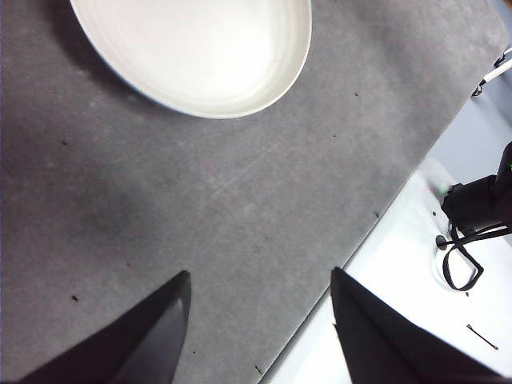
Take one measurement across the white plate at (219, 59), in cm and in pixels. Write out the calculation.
Real size: about 20.3 cm
Edge pixels: (105, 59), (305, 59)
Apparent size = 305 - 105 = 200 px
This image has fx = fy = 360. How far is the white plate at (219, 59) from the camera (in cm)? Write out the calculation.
Distance from the camera = focal length * real size / apparent size = 360 * 20.3 / 200 = 36.5 cm
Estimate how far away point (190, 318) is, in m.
0.298
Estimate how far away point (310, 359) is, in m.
0.335
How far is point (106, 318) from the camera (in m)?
0.271
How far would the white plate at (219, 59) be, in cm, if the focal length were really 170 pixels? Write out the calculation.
Distance from the camera = focal length * real size / apparent size = 170 * 20.3 / 200 = 17.3 cm
